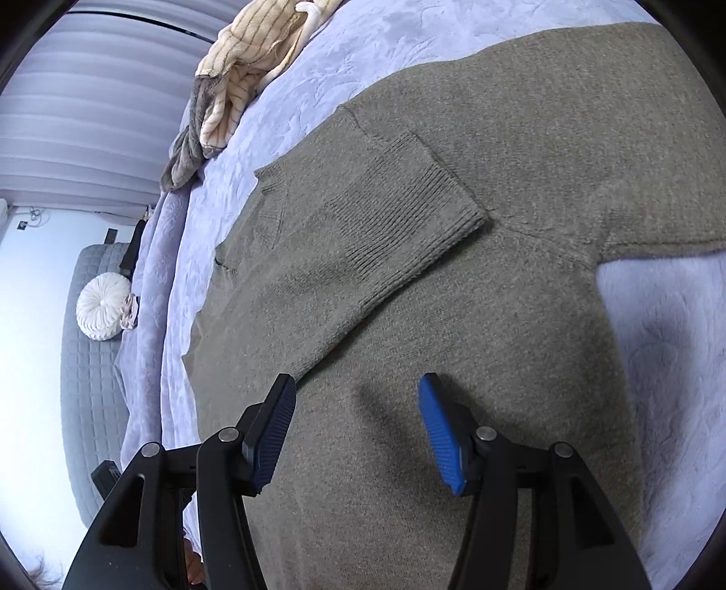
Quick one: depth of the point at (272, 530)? 19.6 centimetres
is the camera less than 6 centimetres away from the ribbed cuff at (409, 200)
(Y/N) N
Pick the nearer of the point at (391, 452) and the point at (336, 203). the point at (391, 452)
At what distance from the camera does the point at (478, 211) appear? 10.7 centimetres
